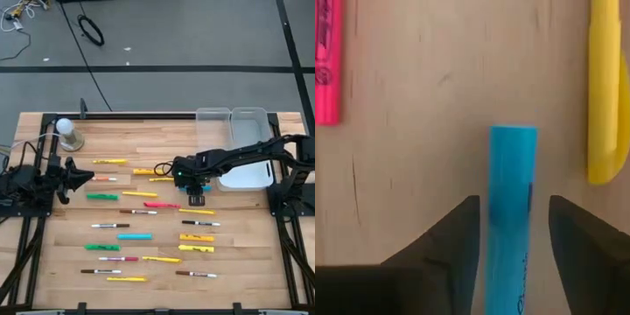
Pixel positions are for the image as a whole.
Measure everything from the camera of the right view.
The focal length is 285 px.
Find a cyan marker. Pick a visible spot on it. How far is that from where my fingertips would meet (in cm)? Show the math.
Where the fingertips would meet: at (517, 207), depth ~ 10.9 cm
Cyan marker: at (513, 166), depth ~ 9.7 cm
Ahead = object depth - fingertip depth = 9.7 - 10.9 = -1.2 cm
Right of the fingertips ~ -0.3 cm
Down from the fingertips ~ -1.6 cm
Total distance = sqrt(ahead**2 + right**2 + down**2) = sqrt((-1.2)**2 + (-0.3)**2 + (-1.6)**2) = 2.0 cm
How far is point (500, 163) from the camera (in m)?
0.098
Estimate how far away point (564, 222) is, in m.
0.089
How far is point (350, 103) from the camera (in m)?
0.112
